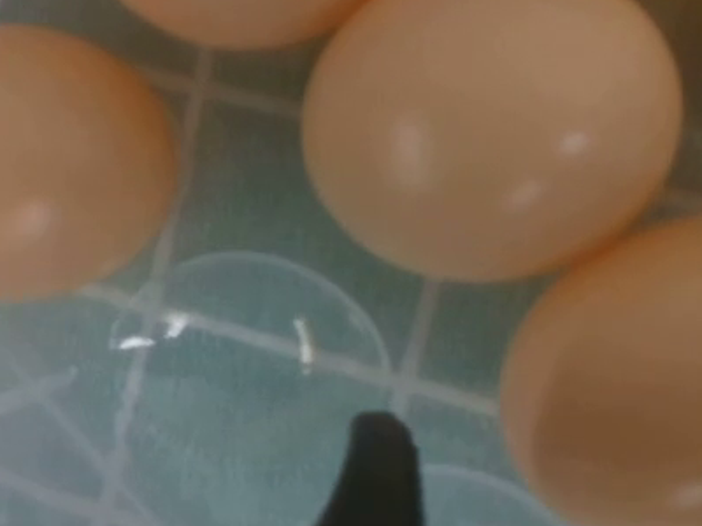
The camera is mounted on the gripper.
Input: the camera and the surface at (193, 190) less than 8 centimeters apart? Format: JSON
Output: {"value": false}
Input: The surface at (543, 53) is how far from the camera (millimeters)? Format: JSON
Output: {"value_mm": 130}
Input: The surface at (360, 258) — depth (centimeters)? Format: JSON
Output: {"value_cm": 18}
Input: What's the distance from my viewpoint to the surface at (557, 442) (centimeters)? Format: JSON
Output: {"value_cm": 14}
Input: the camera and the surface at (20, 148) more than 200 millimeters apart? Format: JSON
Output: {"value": false}
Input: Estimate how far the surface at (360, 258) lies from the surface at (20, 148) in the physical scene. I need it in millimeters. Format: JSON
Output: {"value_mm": 59}
